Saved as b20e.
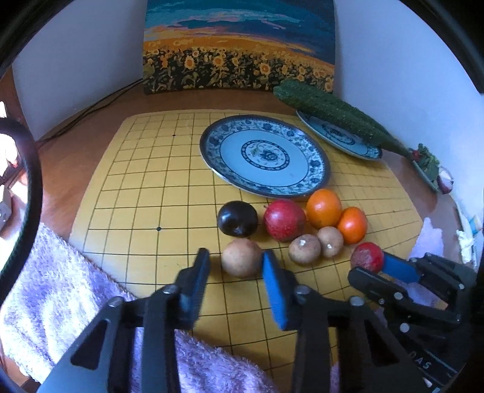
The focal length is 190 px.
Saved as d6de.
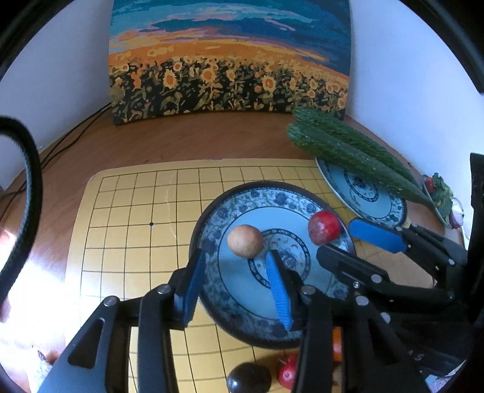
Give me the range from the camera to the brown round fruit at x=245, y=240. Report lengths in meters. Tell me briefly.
About 0.131 metres from the camera.
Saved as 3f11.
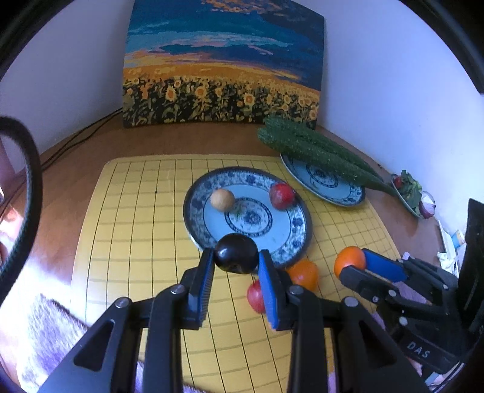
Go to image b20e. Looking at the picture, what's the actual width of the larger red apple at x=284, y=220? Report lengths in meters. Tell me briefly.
Around 0.030 metres, I'd say.
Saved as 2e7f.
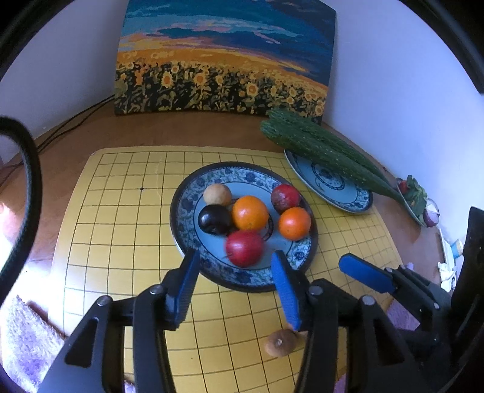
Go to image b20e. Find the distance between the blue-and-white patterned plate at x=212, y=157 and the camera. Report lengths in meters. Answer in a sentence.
It's about 0.179 metres away.
